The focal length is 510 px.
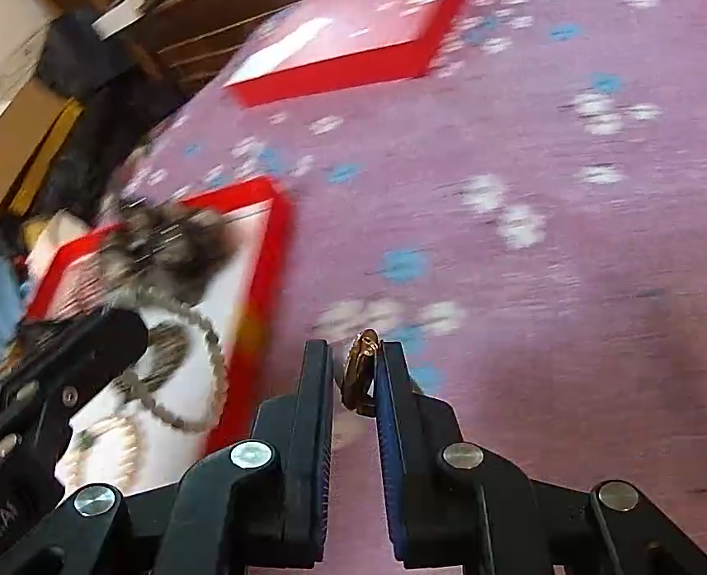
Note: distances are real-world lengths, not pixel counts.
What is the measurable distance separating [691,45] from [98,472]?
0.51 metres

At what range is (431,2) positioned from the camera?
425mm

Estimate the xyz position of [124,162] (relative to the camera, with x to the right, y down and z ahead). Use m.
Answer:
(-0.576, -0.302, 1.154)

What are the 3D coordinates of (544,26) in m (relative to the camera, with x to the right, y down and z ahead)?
(0.170, -0.223, 0.378)

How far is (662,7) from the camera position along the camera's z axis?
12.73 inches

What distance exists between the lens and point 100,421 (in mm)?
311

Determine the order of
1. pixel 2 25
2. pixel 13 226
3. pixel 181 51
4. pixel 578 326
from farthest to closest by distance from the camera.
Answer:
1. pixel 2 25
2. pixel 181 51
3. pixel 13 226
4. pixel 578 326

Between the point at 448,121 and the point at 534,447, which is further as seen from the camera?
the point at 448,121

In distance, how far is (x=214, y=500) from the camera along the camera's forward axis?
71 millimetres

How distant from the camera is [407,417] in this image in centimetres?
9.5

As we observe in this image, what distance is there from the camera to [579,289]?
228 mm

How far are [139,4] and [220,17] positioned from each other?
232 millimetres

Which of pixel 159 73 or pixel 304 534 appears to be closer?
pixel 304 534

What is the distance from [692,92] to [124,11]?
1241mm

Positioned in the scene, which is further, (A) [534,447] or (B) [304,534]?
(A) [534,447]

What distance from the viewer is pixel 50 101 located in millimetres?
1028

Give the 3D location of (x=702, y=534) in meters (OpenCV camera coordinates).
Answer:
(0.127, 0.096, 0.138)

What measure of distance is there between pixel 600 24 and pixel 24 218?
1.21 meters

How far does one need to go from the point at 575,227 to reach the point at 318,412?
205 millimetres

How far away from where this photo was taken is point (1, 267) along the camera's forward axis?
960 mm

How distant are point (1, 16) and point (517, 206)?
1.84m

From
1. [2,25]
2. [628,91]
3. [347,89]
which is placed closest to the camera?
[628,91]

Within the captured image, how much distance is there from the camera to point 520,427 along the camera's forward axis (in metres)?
0.20
